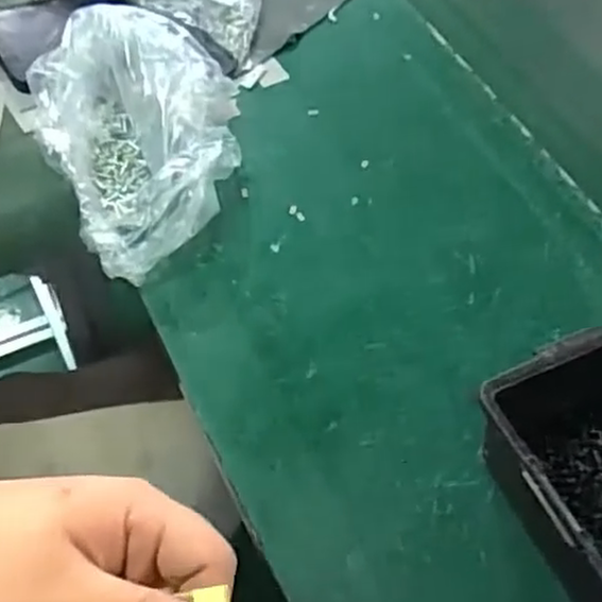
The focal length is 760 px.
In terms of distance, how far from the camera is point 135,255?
0.421 meters

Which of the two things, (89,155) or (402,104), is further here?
(402,104)

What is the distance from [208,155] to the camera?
0.436 m

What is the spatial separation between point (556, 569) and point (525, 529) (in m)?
0.023

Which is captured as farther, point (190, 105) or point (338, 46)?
point (338, 46)

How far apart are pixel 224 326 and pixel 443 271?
13.4cm

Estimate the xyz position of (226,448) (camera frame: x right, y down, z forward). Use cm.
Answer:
(-3.8, 7.5, 38.4)

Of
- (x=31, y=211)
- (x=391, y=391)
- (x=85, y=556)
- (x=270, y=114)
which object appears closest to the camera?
(x=85, y=556)

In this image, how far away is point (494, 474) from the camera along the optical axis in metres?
0.388

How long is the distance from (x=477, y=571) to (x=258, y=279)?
0.638ft

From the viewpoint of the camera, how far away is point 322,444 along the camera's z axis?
388 millimetres

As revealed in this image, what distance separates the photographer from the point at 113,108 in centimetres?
49.0

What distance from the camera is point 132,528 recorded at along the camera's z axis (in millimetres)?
258

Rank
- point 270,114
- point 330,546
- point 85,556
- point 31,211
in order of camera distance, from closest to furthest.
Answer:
point 85,556 < point 330,546 < point 31,211 < point 270,114

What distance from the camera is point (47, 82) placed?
458mm

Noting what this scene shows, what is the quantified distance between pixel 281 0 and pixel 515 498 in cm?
40.4

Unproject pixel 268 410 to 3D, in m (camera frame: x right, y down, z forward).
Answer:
(-0.017, 0.057, 0.395)

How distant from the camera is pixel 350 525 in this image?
0.363 metres

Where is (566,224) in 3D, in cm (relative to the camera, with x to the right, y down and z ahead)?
(16.8, -4.8, 49.1)

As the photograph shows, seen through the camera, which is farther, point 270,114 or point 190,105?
point 270,114

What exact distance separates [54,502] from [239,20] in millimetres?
400

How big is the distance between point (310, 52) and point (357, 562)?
36.9cm

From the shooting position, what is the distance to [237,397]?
0.397 m
